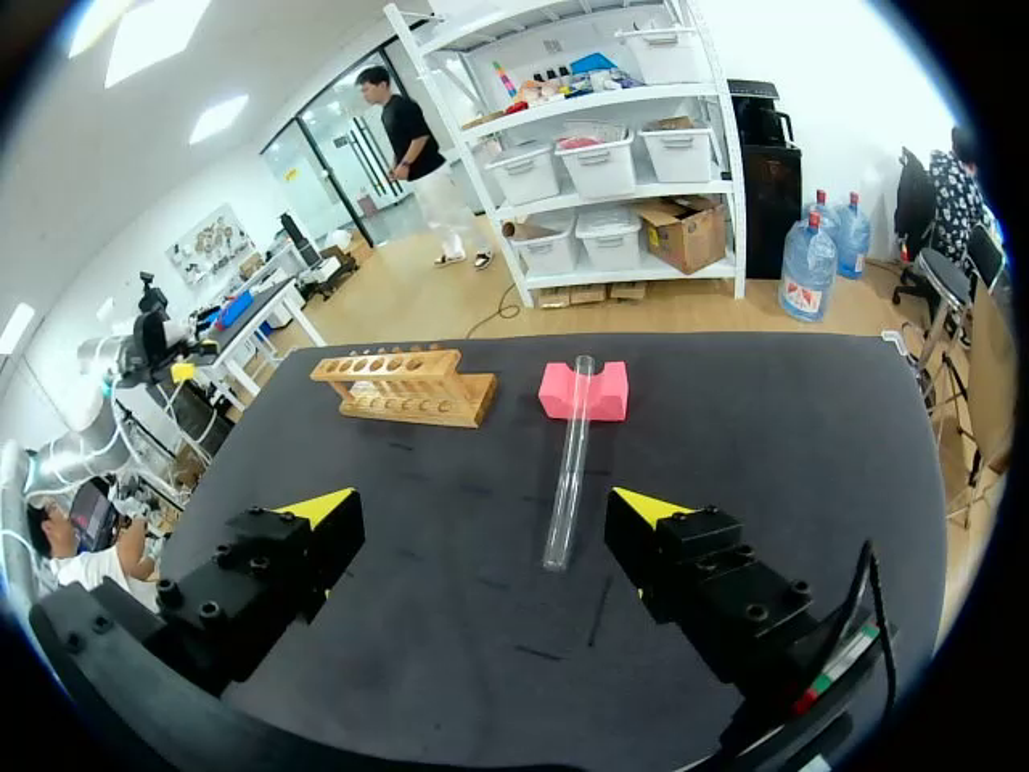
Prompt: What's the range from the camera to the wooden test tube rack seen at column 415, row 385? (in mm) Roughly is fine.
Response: 399

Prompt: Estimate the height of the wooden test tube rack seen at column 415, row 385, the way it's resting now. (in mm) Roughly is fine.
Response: 85

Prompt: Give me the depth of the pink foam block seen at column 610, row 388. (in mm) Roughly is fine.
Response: 291

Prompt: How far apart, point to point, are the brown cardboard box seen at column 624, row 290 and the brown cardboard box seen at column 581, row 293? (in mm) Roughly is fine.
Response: 234

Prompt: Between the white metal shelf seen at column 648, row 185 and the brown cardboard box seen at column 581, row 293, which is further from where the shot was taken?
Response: brown cardboard box

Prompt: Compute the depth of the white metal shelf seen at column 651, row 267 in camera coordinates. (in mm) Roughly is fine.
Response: 1415

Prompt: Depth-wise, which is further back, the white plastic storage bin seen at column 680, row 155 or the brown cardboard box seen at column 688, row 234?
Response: brown cardboard box

